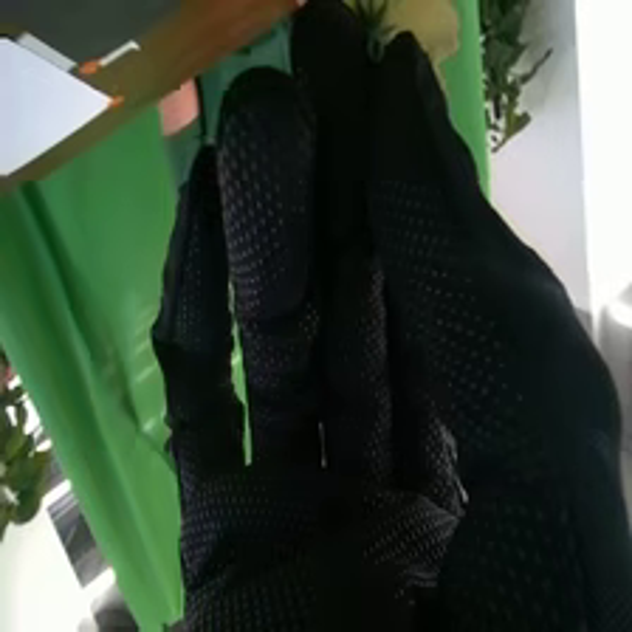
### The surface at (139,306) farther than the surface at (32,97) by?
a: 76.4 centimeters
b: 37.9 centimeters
a

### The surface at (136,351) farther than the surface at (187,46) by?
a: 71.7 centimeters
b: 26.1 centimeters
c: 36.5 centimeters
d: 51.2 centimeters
a

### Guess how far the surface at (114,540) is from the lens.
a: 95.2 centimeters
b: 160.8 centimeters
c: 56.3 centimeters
a

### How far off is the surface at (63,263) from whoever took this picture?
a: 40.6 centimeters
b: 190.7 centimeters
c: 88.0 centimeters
c

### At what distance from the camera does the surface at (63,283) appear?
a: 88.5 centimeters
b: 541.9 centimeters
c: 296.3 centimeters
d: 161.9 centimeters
a

